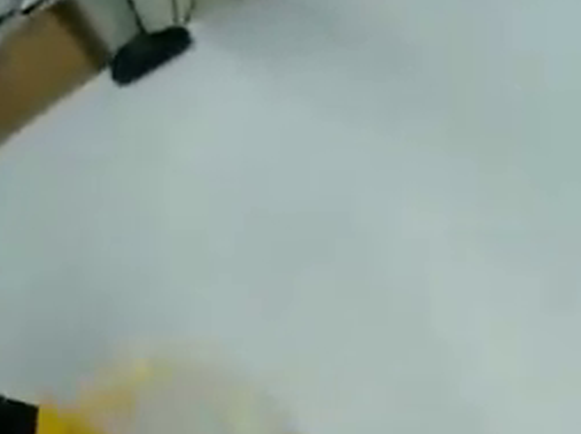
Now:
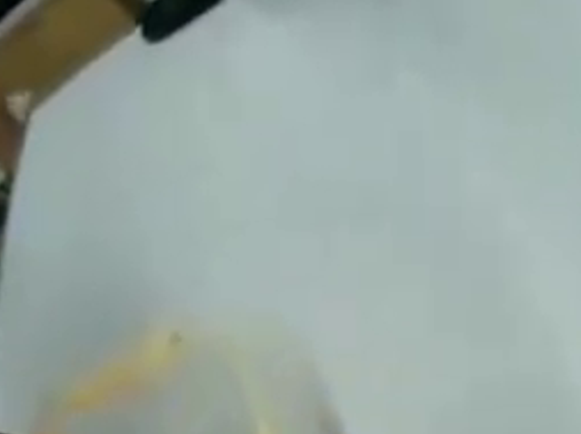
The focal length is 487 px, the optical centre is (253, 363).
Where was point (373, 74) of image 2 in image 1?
[337, 121]
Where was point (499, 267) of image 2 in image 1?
[457, 296]
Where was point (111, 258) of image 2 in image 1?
[78, 291]
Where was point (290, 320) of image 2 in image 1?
[259, 349]
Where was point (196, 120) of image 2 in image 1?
[164, 161]
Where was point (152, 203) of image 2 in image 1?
[121, 238]
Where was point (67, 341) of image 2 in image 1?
[33, 371]
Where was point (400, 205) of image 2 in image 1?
[363, 242]
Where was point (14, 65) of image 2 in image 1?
out of view
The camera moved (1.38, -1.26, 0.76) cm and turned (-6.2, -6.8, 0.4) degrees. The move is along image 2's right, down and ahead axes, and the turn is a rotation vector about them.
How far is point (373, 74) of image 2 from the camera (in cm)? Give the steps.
Match in image 1: (337, 121)
Lens distortion: too large to triangulate
Depth ≈ 26.2 cm
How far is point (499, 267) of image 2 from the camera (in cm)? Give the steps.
Match in image 1: (457, 296)
Lens distortion: too large to triangulate
Depth ≈ 18.6 cm
